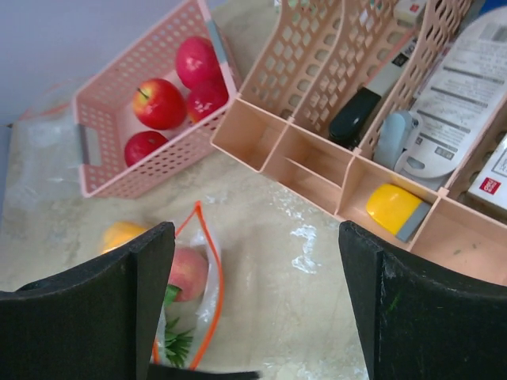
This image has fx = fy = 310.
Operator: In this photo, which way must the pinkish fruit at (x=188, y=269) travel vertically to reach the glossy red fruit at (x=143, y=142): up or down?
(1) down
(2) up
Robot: 2
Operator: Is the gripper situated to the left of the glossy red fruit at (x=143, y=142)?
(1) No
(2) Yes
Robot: 1
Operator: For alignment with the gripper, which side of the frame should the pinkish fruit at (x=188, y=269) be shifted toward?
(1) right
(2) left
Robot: 1
